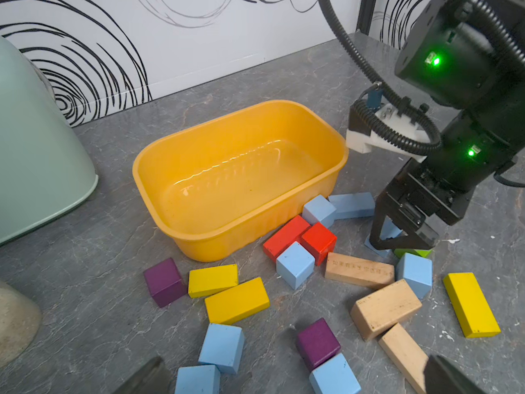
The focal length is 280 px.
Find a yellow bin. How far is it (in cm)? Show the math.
Location: (228, 178)
Opposite edges: (214, 119), (276, 227)
Size in pixels = sqrt((276 - 214)^2 + (227 - 119)^2) = 125 px
True size: about 16.6 cm
Distance from the camera = focal length * true size / size in pixels = 280 * 16.6 / 125 = 37.2 cm
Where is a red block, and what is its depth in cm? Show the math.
Location: (286, 236)
Opposite edges: (267, 255), (303, 218)
Size in pixels = sqrt((303 - 267)^2 + (255 - 218)^2) = 52 px
True size: about 6.1 cm
Distance from the camera = focal length * true size / size in pixels = 280 * 6.1 / 52 = 32.8 cm
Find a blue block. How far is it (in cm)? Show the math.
Location: (335, 383)
Opposite edges: (315, 393), (353, 373)
Size in pixels = sqrt((353 - 315)^2 + (393 - 373)^2) = 43 px
True size: about 3.4 cm
Distance from the camera = focal length * true size / size in pixels = 280 * 3.4 / 43 = 22.1 cm
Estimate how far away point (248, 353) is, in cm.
26.0
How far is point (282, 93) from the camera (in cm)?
55.3
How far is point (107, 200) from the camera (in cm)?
36.3
